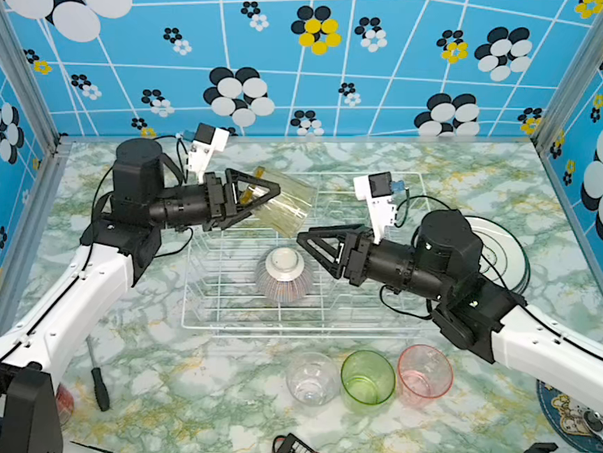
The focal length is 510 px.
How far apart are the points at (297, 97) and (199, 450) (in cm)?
74.9
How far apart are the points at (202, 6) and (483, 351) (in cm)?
78.1
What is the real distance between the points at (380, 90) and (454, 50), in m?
0.178
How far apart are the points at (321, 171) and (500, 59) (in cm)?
44.8
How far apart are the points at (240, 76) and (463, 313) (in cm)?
73.1
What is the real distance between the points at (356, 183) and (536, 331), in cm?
26.4
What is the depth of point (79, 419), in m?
0.838
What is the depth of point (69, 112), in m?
1.211
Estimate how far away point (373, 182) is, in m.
0.672
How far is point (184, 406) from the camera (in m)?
0.845
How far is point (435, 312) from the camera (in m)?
0.617
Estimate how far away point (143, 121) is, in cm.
123.4
